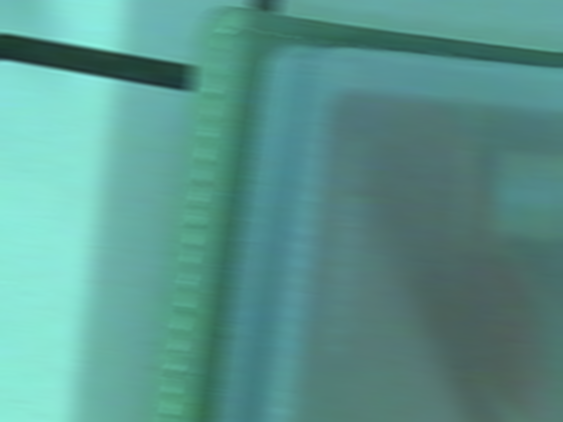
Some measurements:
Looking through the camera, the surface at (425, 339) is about 4.1 inches away.
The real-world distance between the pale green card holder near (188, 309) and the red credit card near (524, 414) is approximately 1.9 inches.
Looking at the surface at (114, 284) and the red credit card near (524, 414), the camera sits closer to the red credit card near (524, 414).
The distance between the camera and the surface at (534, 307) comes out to 4.0 inches.
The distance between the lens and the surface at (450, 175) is 4.2 inches.
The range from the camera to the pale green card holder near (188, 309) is 4.7 inches.
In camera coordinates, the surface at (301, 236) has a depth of 4.3 inches.
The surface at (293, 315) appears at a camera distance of 4.3 inches.
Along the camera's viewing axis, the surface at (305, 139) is 4.4 inches out.
